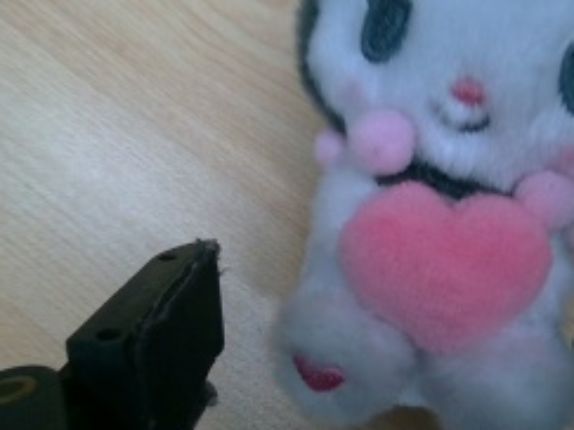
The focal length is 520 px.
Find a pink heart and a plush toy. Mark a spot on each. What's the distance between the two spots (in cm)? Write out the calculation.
Pink heart: at (445, 261), depth: about 7.2 cm
Plush toy: at (513, 88), depth: about 7.4 cm
Offset across the image: about 2.7 cm
Depth offset = 7.4 - 7.2 = 0.2 cm
Straight-line distance = sqrt(offset across the image^2 + depth offset^2) = sqrt(2.7^2 + 0.2^2) = 2.7 cm
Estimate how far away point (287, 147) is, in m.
0.124
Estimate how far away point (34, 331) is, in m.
0.134
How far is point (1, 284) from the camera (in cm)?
13.3
